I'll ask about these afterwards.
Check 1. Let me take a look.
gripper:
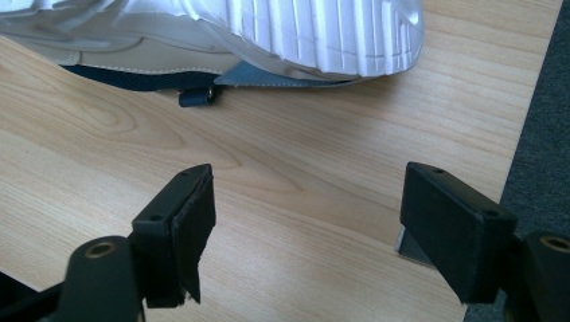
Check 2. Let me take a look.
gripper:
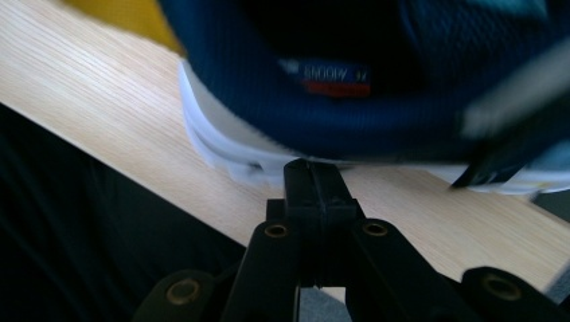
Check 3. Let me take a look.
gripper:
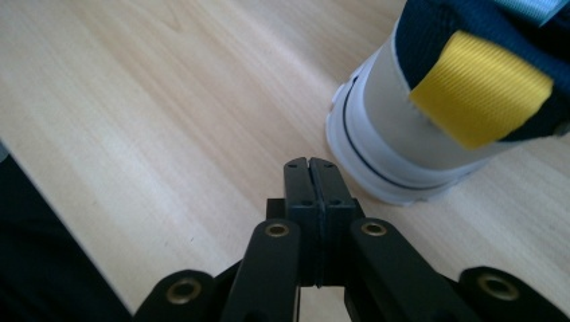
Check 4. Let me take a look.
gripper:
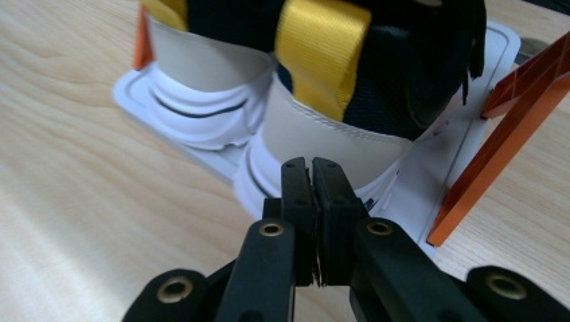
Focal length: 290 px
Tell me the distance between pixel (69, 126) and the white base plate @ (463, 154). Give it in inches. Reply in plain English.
The segment joining pixel (69, 126) and the white base plate @ (463, 154) has a length of 10.8 inches.
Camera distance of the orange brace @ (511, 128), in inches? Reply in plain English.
The distance between the lens and the orange brace @ (511, 128) is 5.2 inches.
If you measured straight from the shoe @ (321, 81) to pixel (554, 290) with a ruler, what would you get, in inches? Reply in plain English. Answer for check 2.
The segment joining the shoe @ (321, 81) and pixel (554, 290) has a length of 7.0 inches.
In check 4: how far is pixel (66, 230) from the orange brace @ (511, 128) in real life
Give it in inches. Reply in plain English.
In the real scene, the orange brace @ (511, 128) and pixel (66, 230) are separated by 9.5 inches, point to point.
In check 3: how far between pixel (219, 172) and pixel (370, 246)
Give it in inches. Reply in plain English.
The 3D distance between pixel (219, 172) and pixel (370, 246) comes to 4.5 inches.
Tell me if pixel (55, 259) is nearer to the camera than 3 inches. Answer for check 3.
no
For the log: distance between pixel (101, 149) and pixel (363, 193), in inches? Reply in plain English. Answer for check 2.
The estimated distance from pixel (363, 193) to pixel (101, 149) is 5.9 inches.
